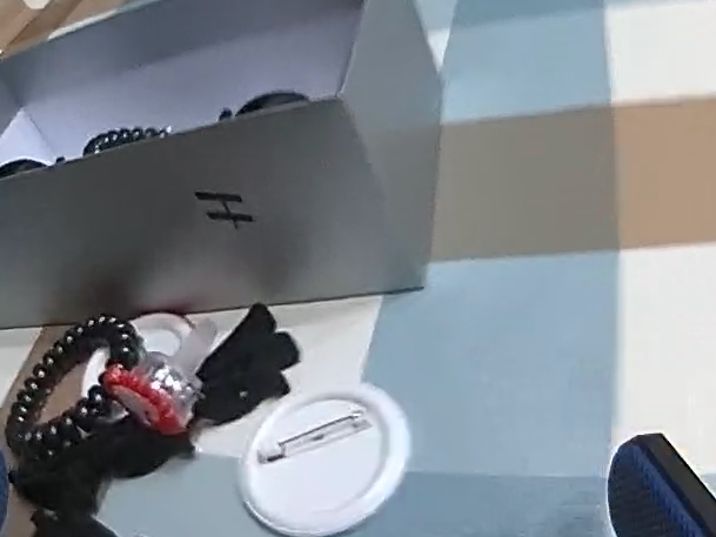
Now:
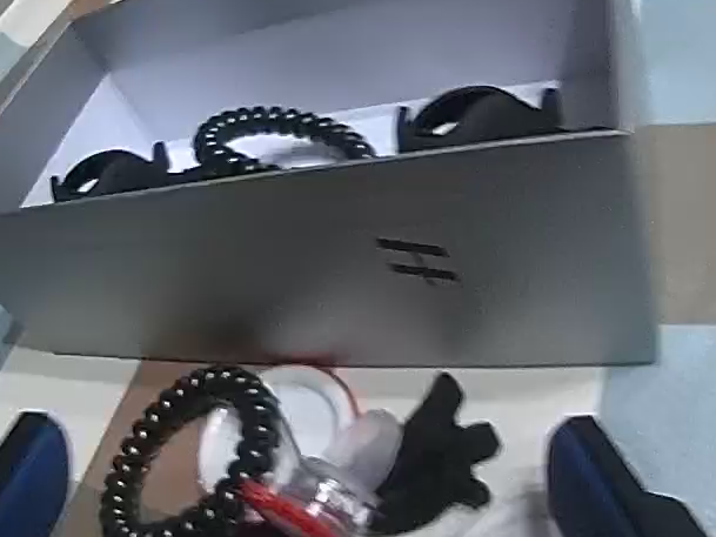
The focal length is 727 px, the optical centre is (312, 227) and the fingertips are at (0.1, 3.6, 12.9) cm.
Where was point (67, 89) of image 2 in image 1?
out of view
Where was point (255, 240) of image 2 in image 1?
[115, 204]
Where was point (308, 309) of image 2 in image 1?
[164, 267]
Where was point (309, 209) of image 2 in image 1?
[147, 174]
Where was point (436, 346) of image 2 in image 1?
[259, 290]
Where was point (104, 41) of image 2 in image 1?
[19, 81]
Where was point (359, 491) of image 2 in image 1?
[184, 374]
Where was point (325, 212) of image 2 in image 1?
[158, 175]
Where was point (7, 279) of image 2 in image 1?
out of view
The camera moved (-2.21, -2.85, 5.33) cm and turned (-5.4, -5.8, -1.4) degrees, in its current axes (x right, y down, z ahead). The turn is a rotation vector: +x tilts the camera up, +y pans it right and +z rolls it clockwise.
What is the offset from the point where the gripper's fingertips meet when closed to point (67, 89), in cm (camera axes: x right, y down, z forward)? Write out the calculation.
Match in image 1: out of view, so can't triangulate
Depth by eye ≈ 23.6 cm
Right of the camera ≈ -8.4 cm
Down from the camera ≈ -4.7 cm
From the fingertips = (right, down, depth) - fingertips = (-8.4, -4.7, 23.6) - (0.1, 3.6, 12.9) = (-8.5, -8.3, 10.7) cm
Would closing now pinch that exact spot? no
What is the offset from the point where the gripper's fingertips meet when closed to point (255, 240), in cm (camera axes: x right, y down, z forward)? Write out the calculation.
Match in image 1: (115, 204)
Lens distortion: small
Corrected for the turn = (115, 204) rotated by (5.4, 5.8, 1.4) degrees = (192, 132)
Shift in y = 132 - 240 = -108 px
Pixels from centre = 132 - 227 = -95 px
Depth = (focal length × move down - pixels from centre × move ahead) / shift = (727 × (-2.85) - (-95) × 5.33) / (-108) = (-2071.95 - (-506.35)) / (-108) = -1565.6 / (-108) = 14.5 cm
Right of the camera = (x - centre x) × depth / focal length = (255 - 312) × 14.5 / 727 = -1.1 cm
Down from the camera = (y - centre y) × depth / focal length = (240 - 227) × 14.5 / 727 = 0.3 cm
From the fingertips = (right, down, depth) - fingertips = (-1.1, 0.3, 14.5) - (0.1, 3.6, 12.9) = (-1.2, -3.3, 1.6) cm
Would closing now pinch that exact spot? no
